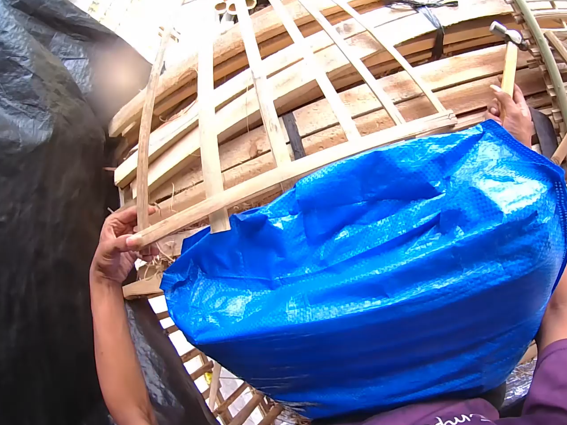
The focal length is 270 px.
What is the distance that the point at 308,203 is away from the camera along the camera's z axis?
0.323 meters

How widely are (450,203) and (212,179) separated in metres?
0.279

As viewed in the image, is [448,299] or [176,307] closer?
[448,299]

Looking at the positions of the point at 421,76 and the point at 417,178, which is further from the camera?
the point at 421,76

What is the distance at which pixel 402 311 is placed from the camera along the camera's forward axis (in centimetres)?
21.3

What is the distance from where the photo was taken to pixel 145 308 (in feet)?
2.480

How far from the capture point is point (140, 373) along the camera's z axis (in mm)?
311

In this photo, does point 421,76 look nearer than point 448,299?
No

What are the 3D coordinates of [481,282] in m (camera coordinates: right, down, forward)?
(0.167, 0.062, 0.183)

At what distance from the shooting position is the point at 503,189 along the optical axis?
177 mm

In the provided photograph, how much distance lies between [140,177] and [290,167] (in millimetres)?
215

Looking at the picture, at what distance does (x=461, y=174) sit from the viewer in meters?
0.211

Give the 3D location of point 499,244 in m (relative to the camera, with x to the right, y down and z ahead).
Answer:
(0.176, 0.029, 0.173)

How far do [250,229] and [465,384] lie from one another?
1.155 feet

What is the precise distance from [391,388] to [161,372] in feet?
1.965

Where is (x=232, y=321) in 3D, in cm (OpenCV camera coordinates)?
(-7.3, 14.2, 33.7)

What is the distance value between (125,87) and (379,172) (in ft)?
2.478

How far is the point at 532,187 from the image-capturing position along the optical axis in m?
0.164

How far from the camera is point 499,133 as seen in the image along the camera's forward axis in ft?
0.680

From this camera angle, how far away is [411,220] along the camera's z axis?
25.1 centimetres

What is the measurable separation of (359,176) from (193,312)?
289mm
